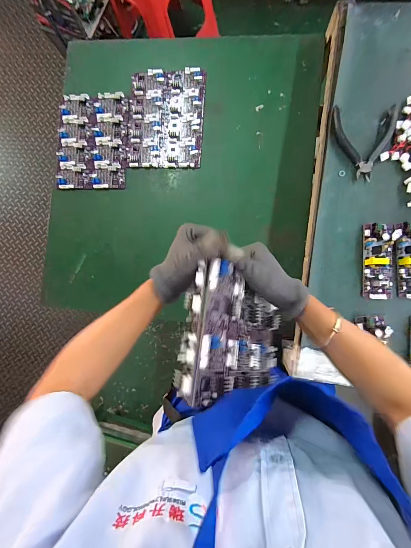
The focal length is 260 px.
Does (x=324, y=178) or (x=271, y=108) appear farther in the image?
(x=271, y=108)

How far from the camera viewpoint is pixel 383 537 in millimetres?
175

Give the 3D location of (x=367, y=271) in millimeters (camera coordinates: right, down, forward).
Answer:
(311, -5, 507)

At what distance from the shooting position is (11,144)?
58.63 inches

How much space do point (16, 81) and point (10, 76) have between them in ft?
0.198

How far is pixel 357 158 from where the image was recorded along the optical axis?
520 millimetres

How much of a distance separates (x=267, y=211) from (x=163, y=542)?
569 mm

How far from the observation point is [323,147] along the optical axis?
53.7 centimetres

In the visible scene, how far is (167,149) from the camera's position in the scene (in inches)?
25.08

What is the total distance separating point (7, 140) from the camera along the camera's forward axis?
149.8 centimetres

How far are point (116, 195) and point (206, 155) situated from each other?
242 mm

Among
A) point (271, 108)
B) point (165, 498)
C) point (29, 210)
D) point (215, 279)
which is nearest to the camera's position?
point (165, 498)

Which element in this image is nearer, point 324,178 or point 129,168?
point 324,178

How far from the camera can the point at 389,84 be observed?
0.528 m

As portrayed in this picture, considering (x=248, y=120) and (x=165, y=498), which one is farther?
(x=248, y=120)

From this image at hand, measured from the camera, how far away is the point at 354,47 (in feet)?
1.748

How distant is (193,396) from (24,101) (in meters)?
1.922

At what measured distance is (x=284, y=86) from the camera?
617mm

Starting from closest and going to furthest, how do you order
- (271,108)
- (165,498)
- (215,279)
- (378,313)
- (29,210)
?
(165,498)
(215,279)
(378,313)
(271,108)
(29,210)

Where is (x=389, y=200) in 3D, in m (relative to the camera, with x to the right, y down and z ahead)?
(0.363, -0.145, 0.521)

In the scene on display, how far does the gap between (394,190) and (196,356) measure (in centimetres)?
50.8

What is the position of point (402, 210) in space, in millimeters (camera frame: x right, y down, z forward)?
(387, -125, 517)

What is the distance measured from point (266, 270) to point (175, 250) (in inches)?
4.99
